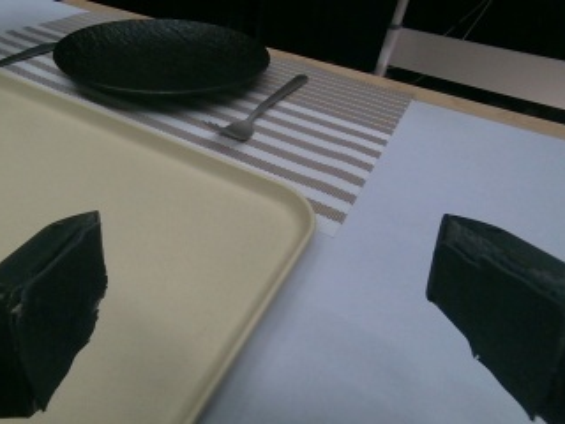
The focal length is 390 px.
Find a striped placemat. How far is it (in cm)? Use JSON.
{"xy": [316, 143], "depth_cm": 30.6}
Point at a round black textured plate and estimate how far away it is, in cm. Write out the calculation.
Location: (140, 57)
Opposite edges: (53, 57), (269, 57)
Span in pixels = 269 − 53 = 216 px
True span ≈ 20.4 cm
Distance from the camera = focal length × true span / span in pixels = 390 × 20.4 / 216 = 36.8 cm
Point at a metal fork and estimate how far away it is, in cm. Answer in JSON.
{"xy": [239, 129], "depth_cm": 31.0}
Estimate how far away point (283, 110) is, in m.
0.35
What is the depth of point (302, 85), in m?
0.39
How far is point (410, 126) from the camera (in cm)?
34.1
